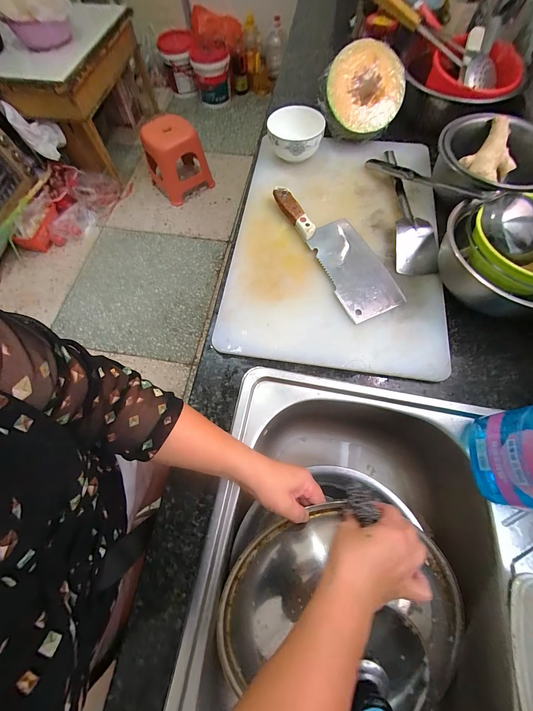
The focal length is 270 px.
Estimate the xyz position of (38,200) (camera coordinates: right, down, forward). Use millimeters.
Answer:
(-1233, -841, 1456)

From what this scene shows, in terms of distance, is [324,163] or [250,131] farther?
[250,131]

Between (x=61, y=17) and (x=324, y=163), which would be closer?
(x=324, y=163)

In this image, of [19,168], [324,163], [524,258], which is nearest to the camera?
[524,258]

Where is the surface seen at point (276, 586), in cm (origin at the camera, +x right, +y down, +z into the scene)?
(1.3, 28.9, 33.6)

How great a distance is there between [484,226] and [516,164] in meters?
0.218

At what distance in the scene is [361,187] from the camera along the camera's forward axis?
54.0 cm

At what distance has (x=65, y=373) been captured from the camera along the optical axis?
22.0 cm

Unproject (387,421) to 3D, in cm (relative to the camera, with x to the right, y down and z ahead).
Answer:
(21.9, 12.0, 48.6)

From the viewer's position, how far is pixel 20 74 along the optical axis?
1292mm

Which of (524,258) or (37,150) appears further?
(37,150)

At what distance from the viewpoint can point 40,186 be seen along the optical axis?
1490 mm

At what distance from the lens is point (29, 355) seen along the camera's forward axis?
0.193m

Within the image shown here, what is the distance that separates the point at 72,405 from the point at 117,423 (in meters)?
0.050

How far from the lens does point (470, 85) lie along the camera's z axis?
56.3 centimetres

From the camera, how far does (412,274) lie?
46.3 centimetres

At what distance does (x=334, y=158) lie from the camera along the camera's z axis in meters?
0.577

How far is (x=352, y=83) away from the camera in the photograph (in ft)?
1.752

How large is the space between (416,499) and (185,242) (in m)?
1.601

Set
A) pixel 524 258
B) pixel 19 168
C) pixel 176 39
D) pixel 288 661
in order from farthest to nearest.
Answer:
pixel 176 39, pixel 19 168, pixel 524 258, pixel 288 661

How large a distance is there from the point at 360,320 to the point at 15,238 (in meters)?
1.882

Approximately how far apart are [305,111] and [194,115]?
1829 mm

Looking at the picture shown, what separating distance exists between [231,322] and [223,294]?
0.055 m
